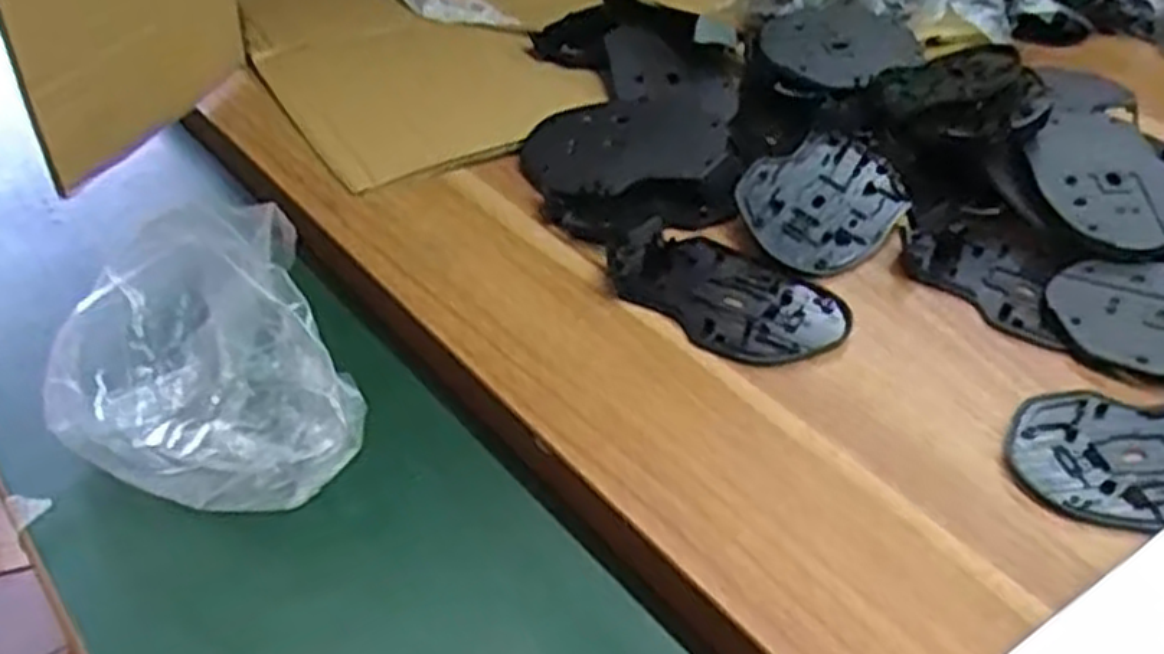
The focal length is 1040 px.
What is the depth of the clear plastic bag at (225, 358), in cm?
43.0
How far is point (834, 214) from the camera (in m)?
0.539
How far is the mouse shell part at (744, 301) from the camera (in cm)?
49.9
